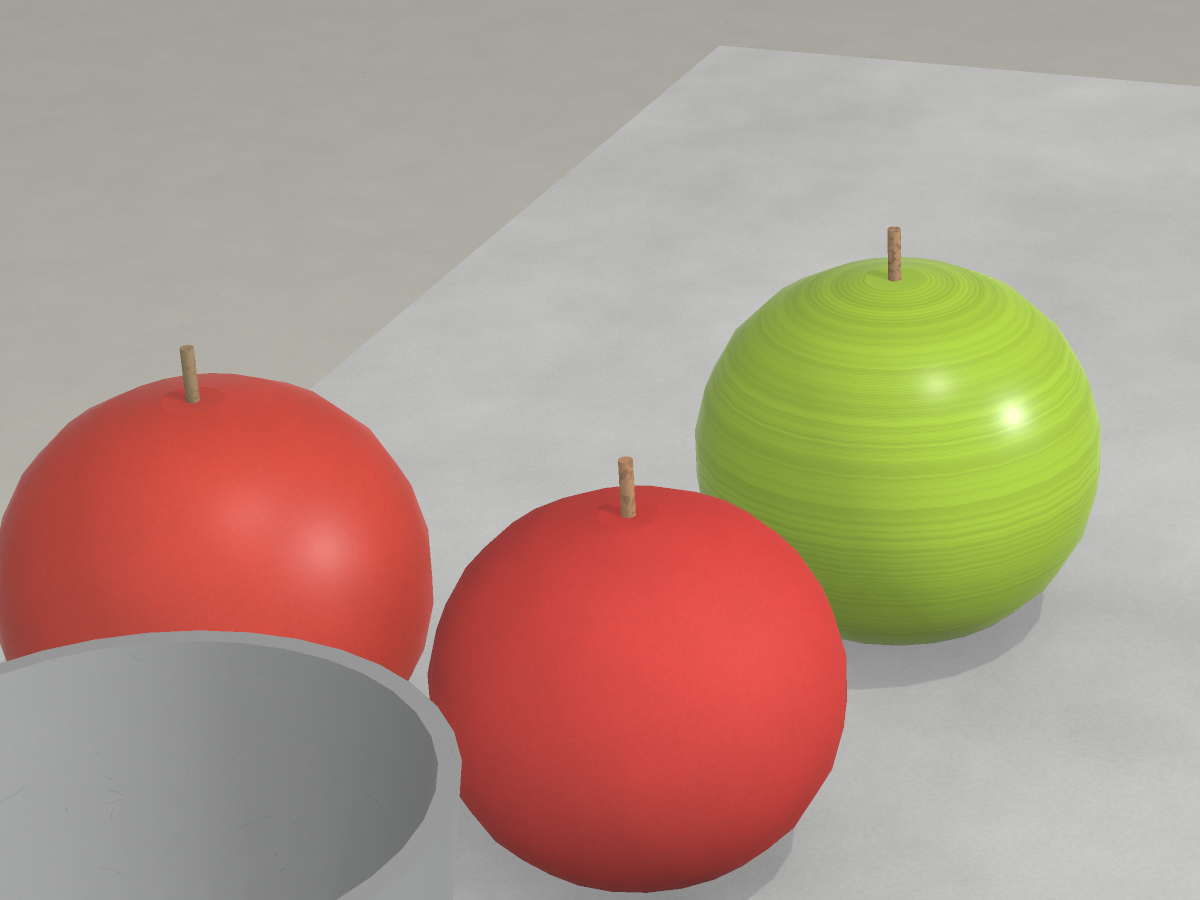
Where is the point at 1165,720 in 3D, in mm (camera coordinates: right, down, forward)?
(105, 50, 579)

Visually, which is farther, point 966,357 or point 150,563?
point 966,357

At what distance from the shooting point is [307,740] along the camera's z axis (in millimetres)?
423

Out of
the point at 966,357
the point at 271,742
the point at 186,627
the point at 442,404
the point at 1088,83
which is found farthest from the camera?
the point at 1088,83

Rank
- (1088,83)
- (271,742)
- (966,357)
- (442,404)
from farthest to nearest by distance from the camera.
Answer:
(1088,83)
(442,404)
(966,357)
(271,742)

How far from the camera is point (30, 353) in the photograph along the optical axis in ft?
9.84

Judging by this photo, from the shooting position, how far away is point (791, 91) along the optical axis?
35.79 inches

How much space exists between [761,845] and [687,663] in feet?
0.13

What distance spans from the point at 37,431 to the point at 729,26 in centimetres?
127.4

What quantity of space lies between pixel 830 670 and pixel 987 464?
0.224 feet

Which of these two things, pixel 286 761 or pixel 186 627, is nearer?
pixel 286 761

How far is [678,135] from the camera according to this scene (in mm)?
880

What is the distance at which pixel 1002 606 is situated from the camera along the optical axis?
0.59 metres

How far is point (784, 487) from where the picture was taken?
22.67 inches

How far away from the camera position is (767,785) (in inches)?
20.07

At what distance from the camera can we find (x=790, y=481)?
575 mm

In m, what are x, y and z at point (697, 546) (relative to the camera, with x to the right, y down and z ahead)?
(0.016, 0.016, 0.513)

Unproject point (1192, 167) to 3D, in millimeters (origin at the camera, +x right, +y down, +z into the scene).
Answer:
(159, -76, 836)

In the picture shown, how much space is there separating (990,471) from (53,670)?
0.686ft

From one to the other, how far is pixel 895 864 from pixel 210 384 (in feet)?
0.49

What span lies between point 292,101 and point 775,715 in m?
3.18

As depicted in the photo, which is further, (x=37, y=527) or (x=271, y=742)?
(x=37, y=527)

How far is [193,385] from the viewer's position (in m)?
0.55
